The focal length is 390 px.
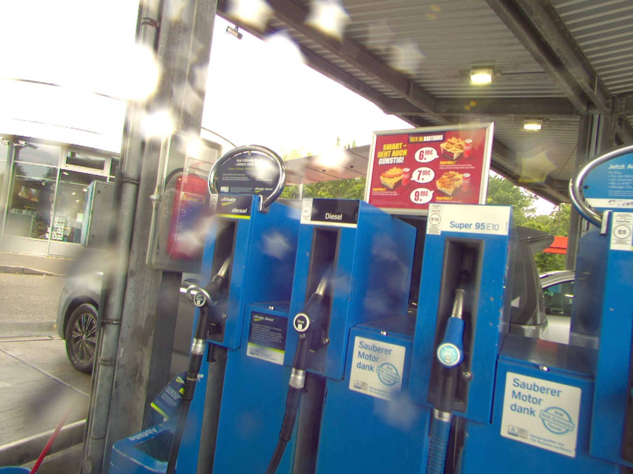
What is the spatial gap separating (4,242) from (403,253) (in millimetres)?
15435

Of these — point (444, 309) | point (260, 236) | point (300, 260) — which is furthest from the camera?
point (444, 309)

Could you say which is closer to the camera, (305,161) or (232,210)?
(232,210)

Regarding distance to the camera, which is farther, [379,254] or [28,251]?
[28,251]

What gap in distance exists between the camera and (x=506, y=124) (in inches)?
49.9

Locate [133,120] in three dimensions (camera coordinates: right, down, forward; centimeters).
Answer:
(-93, -57, 197)

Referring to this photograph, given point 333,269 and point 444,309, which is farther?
point 444,309

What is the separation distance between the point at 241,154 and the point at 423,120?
2.20 feet

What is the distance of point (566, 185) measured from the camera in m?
14.2

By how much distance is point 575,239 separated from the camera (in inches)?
53.2

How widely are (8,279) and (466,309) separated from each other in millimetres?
9841

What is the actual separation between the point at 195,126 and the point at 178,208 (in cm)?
47

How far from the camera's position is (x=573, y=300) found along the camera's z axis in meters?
1.36

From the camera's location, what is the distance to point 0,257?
1048 cm

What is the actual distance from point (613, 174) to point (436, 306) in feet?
23.1

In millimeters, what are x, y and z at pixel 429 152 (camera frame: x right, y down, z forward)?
(374, -269, 1317)

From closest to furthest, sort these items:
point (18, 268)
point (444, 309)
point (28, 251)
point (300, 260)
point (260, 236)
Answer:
point (260, 236) < point (300, 260) < point (444, 309) < point (18, 268) < point (28, 251)

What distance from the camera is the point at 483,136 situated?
1186 mm

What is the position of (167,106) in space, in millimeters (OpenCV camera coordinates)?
(-768, -644, 2003)

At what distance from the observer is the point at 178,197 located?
1872 millimetres

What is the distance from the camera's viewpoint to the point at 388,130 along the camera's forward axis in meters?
1.30

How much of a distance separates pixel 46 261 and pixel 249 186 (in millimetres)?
12650

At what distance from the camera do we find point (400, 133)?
131 centimetres
